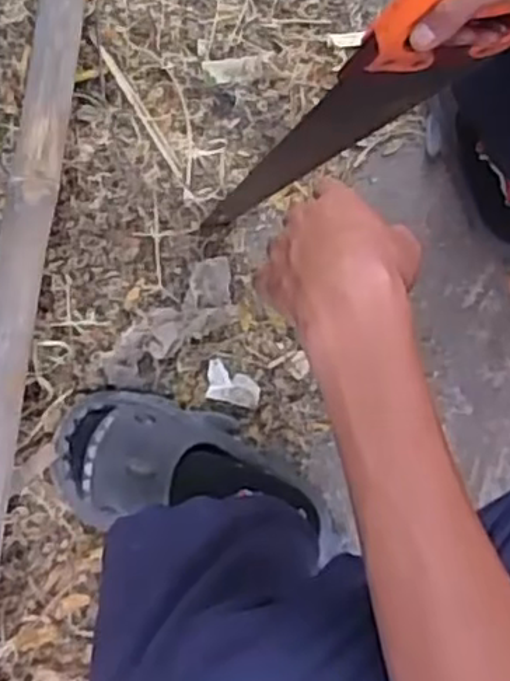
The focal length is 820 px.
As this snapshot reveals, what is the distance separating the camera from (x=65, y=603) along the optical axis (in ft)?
2.942

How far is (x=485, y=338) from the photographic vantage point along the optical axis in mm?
953

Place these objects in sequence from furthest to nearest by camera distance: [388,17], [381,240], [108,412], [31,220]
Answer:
[108,412] → [31,220] → [388,17] → [381,240]

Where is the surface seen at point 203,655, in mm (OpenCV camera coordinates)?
(-23, 141, 428)

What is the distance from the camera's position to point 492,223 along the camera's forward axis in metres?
0.920

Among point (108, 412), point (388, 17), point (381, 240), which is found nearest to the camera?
point (381, 240)

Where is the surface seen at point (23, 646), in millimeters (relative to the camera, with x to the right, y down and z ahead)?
(-219, 279, 878)

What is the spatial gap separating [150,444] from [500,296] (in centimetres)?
42.5

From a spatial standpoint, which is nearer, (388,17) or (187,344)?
(388,17)

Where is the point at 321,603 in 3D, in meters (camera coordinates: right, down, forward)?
(0.036, 0.133, 0.473)

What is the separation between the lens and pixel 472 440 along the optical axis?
3.110 feet

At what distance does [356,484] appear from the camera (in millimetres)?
396

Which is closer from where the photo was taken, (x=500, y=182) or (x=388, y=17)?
(x=388, y=17)

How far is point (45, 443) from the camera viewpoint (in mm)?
899

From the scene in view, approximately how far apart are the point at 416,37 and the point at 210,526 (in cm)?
41.2

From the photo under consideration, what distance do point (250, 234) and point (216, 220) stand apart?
0.147ft

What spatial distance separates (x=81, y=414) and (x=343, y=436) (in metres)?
0.553

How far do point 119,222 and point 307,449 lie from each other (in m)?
0.326

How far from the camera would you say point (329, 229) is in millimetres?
444

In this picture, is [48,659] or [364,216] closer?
[364,216]

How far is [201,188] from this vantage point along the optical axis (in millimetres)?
957

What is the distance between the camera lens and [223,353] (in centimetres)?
94.6

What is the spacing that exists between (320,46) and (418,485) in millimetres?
722
